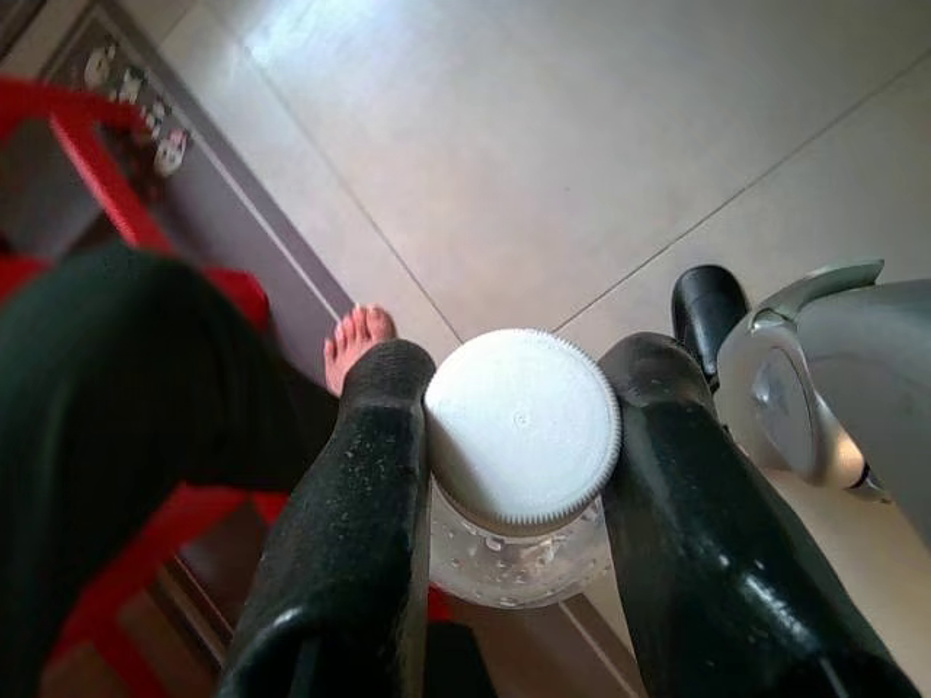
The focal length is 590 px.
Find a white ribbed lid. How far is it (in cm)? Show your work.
Position in the image: (521, 407)
Opposite edges: (516, 331), (531, 534)
Size in the image = sqrt((531 - 516)^2 + (534 - 331)^2) = 204 px
Physical size ≈ 2.9 cm
Depth = focal length * physical size / size in the image = 590 * 2.9 / 204 = 8.4 cm
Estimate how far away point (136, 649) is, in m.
0.891
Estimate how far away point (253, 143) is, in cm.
73.3
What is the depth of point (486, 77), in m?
0.648
